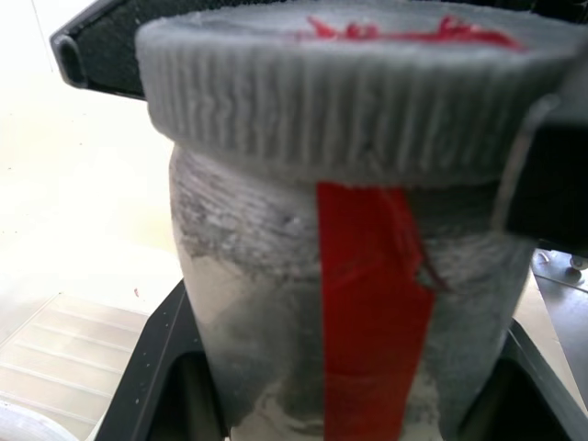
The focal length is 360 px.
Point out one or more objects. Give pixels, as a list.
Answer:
- jar (350, 312)

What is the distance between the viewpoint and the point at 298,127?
4.9 cm

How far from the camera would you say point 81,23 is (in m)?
0.058

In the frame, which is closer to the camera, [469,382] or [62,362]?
[469,382]

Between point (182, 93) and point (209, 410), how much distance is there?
52 mm

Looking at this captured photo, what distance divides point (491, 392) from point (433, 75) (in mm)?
53

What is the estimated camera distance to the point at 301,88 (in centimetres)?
4.7

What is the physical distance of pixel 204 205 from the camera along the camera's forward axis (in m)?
0.059

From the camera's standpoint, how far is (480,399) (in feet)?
0.203

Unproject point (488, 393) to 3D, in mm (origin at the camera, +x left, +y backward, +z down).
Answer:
(-33, -61, 29)

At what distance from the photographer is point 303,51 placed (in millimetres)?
45

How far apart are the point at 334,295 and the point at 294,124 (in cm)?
2.7

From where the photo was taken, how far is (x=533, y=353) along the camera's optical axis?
0.061m

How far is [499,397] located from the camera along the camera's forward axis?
61 mm

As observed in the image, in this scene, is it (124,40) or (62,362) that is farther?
(62,362)

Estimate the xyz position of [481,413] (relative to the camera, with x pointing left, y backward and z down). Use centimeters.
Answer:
(-3.3, -6.2, 3.3)
